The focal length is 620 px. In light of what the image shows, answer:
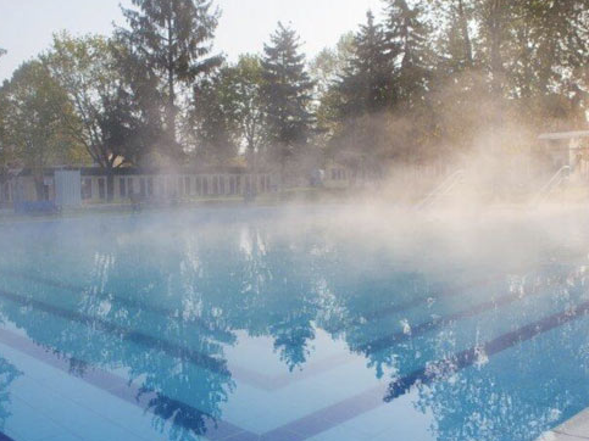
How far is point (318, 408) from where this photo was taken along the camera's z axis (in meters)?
4.72

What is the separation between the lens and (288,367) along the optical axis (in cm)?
585

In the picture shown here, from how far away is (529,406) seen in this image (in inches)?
183

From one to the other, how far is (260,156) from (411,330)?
1816 inches

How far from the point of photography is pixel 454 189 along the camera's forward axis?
29.9 meters

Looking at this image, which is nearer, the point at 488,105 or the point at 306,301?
the point at 306,301

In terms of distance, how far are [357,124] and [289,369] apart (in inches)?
1143

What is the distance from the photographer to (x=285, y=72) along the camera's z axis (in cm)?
4009

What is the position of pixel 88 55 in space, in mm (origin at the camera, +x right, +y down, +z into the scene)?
(-13626, -10917, 40885)

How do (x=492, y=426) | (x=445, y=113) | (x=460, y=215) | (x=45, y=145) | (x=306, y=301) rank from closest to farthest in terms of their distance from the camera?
(x=492, y=426)
(x=306, y=301)
(x=460, y=215)
(x=445, y=113)
(x=45, y=145)

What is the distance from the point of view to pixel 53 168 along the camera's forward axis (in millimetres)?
40864

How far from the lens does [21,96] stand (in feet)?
136

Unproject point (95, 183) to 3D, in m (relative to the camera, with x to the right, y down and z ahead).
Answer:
(-12.98, -2.43, 40.31)

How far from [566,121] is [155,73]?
2067 cm

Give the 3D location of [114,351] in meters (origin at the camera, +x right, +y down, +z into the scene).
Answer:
(-1.87, 1.36, 6.38)

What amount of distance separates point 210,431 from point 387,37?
102 feet

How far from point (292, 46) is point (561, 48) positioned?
1809cm

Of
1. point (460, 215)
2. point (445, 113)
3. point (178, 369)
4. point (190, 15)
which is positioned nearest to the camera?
point (178, 369)

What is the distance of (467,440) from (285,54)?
1522 inches

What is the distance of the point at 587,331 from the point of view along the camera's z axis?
22.1 ft

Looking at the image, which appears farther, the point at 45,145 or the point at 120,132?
the point at 45,145

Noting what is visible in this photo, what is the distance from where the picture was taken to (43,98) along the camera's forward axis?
3925cm

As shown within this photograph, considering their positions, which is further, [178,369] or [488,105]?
[488,105]
